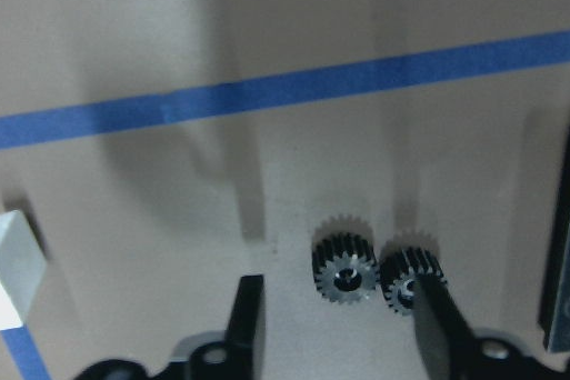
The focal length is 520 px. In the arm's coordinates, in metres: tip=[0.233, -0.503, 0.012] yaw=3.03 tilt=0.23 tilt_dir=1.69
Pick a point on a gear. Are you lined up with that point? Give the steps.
Gear: pixel (346, 271)
Where the gripper would land: (334, 281)
Offset right in the image ~ 0.004 m
Offset up in the image ~ 0.000 m
Image right, in the arm's axes = (cos(yaw), sin(yaw)) = (cos(3.03), sin(3.03)) = (-0.994, 0.111)
Image up, in the arm's axes = (-sin(yaw), cos(yaw)) = (-0.111, -0.994)
Move = offset right * image right + offset up * image up = 0.004 * (-0.994, 0.111) + 0.000 * (-0.111, -0.994) = (-0.004, 0.000) m
Target = tip + move = (0.233, -0.503) + (-0.004, 0.000) = (0.229, -0.503) m
Distance to move = sqrt((-0.004)**2 + 0.000**2) = 0.004 m
Lined up (within 0.02 m)? 0.004 < 0.02, so yes
